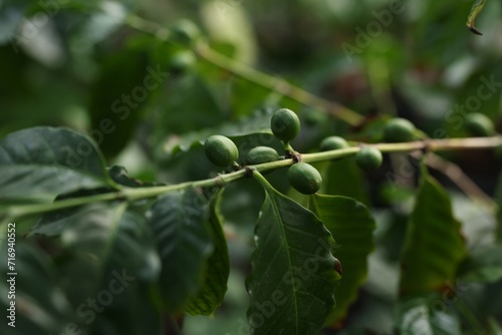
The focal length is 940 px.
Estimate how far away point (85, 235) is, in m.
0.380
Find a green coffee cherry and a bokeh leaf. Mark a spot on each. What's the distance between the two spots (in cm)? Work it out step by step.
Green coffee cherry: at (261, 155), depth ≈ 36.8 cm
Bokeh leaf: at (431, 241), depth ≈ 44.4 cm
Gap in the image plane ≈ 9.0 cm
Depth gap = 44.4 - 36.8 = 7.6 cm
Straight-line distance = √(gap in the image plane² + depth gap²) = √(9.0² + 7.6²) = 11.8 cm
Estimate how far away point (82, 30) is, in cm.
52.5
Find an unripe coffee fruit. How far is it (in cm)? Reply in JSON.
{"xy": [221, 150], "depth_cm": 36.2}
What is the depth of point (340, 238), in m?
0.399
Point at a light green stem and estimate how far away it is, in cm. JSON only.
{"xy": [252, 73], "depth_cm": 54.9}
